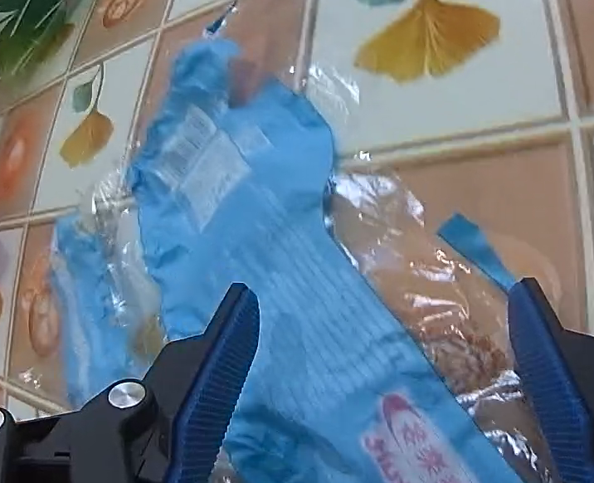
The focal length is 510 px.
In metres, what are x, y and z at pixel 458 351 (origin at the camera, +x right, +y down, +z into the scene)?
(0.043, 0.031, 0.132)

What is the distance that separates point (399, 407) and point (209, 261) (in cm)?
8.5

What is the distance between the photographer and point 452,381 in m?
0.131

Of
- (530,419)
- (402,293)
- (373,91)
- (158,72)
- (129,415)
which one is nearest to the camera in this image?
(129,415)

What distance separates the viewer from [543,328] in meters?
0.089

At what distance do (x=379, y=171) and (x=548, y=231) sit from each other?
0.058 metres

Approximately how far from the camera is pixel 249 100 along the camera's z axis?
0.195 m

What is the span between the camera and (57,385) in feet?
0.761

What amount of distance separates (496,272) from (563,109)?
0.051 meters

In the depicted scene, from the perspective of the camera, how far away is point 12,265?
287 mm

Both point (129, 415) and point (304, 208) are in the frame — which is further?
point (304, 208)

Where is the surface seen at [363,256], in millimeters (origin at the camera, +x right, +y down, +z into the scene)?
(20, 5, 155)

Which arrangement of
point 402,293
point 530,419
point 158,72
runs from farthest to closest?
point 158,72
point 402,293
point 530,419

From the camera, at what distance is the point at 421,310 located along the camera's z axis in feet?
0.462

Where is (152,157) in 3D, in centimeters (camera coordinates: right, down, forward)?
(-6.5, -3.5, 21.9)

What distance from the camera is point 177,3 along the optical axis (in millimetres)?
257

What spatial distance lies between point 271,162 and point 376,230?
0.154 ft

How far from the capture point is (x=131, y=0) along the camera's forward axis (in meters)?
0.291

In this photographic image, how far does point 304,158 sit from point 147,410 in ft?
0.366

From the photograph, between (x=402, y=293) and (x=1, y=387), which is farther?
(x=1, y=387)

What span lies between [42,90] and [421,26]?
286 mm

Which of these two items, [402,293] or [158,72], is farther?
[158,72]

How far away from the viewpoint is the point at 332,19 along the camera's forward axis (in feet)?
0.618
